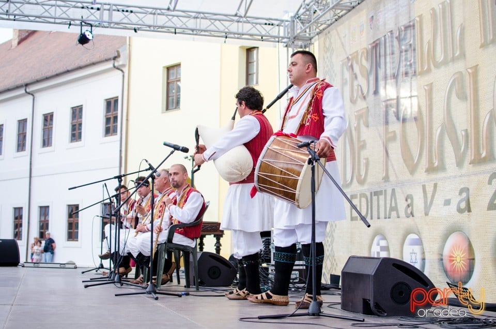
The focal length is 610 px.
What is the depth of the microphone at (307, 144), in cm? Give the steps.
Edge pixels: (297, 145), (315, 144)
Physical span parallel to the image plane ≈ 11.0 cm
Apparent span = √((315 − 297)² + (145 − 144)²) = 18 px
Distance from the camera = focal length × physical span / apparent span = 610 × 11.0 / 18 = 372.8 cm
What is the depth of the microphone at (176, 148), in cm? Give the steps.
Edge pixels: (163, 144), (188, 150)
Physical span parallel to the image plane ≈ 21.6 cm
Apparent span = √((188 − 163)² + (150 − 144)²) = 26 px
Distance from the camera = focal length × physical span / apparent span = 610 × 21.6 / 26 = 506.8 cm
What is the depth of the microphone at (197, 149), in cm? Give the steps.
Edge pixels: (197, 127), (196, 171)
Physical span parallel to the image plane ≈ 37.3 cm
Apparent span = √((197 − 196)² + (171 − 127)²) = 44 px
Distance from the camera = focal length × physical span / apparent span = 610 × 37.3 / 44 = 517.1 cm
